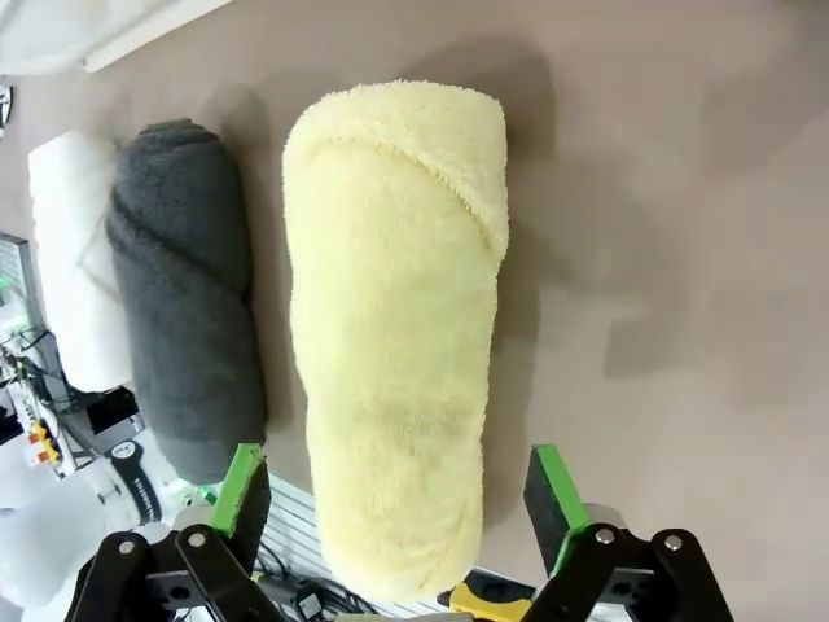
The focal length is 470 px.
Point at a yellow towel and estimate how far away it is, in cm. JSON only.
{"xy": [395, 337], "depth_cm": 14.2}
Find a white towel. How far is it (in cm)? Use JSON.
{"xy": [71, 259], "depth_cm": 28.8}
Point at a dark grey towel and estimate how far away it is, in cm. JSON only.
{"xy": [181, 285], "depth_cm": 21.4}
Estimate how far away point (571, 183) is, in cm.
16.3
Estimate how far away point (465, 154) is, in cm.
12.8
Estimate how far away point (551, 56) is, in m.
0.149
